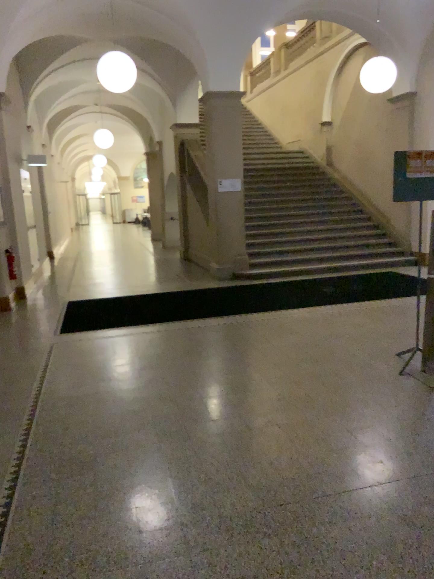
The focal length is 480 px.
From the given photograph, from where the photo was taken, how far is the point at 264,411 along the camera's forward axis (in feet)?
11.2

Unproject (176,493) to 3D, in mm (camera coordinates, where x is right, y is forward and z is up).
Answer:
(-207, 2514, -1094)

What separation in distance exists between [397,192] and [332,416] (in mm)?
1863

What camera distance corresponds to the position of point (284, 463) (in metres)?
2.75

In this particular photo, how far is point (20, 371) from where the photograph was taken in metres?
4.43

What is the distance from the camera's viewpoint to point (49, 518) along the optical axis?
2363 millimetres

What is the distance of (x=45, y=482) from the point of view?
106 inches

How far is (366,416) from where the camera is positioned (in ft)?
10.7

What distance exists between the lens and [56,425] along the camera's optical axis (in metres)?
3.35

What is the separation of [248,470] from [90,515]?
34.2 inches

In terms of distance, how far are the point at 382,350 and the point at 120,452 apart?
267 cm

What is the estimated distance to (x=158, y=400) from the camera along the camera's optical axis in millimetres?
3678

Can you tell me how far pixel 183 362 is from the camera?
450cm

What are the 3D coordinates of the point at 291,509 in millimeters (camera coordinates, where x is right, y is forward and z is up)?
(369, 2355, -1102)

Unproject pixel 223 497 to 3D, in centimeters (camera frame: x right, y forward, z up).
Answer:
(4, 246, -109)

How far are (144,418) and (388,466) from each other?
5.34 feet

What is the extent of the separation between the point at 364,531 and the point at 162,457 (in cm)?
121
